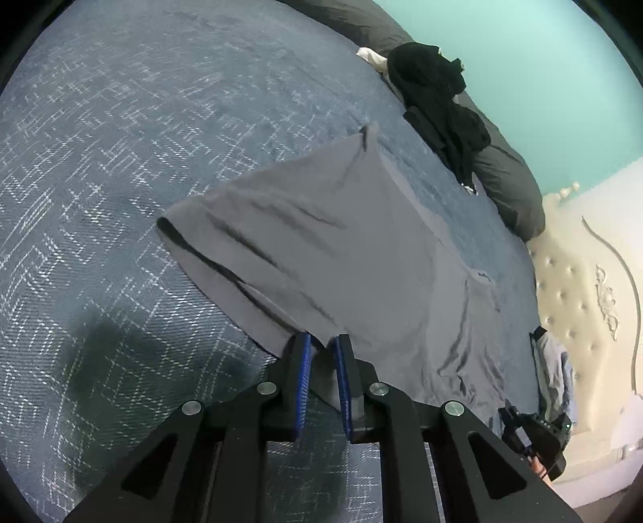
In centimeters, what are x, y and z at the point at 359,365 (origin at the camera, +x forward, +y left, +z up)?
(9.2, -1.4, -3.7)

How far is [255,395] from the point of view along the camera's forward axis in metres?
0.071

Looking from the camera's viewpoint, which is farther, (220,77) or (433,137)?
(433,137)

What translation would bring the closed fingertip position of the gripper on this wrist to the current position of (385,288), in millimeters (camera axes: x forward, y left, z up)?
(36, -43, 24)

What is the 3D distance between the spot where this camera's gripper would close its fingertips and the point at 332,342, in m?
0.007

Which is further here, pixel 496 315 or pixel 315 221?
pixel 496 315

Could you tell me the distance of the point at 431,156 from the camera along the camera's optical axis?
1.447 feet

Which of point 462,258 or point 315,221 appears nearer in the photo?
point 315,221

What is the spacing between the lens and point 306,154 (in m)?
0.161

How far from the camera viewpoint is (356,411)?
68 millimetres

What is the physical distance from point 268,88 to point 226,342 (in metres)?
0.196

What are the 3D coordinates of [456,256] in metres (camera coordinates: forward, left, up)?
(0.287, -0.173, 0.021)

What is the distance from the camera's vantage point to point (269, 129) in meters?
0.146

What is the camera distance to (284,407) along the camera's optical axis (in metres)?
0.070

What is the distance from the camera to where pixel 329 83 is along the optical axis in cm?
25.2

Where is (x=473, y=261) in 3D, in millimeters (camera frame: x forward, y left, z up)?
(351, -245, 19)

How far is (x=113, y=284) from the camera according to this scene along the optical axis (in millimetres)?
71

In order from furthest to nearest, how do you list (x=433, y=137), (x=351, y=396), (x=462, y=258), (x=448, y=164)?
(x=448, y=164), (x=433, y=137), (x=462, y=258), (x=351, y=396)

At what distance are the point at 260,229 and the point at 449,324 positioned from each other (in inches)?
7.65

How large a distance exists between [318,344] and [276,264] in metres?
0.046

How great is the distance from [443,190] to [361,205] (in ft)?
0.918

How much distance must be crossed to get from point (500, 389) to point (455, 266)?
0.229 metres

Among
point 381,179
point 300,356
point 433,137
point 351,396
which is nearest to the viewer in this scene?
point 351,396

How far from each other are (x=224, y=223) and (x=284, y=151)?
7.3 cm

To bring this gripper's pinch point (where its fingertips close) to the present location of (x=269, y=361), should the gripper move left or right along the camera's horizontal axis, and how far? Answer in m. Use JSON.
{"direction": "left", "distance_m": 0.024}

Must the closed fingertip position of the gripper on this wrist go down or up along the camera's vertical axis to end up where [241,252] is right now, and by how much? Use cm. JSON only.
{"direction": "up", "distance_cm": 4.5}

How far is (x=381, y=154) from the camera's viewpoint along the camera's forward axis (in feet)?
0.811
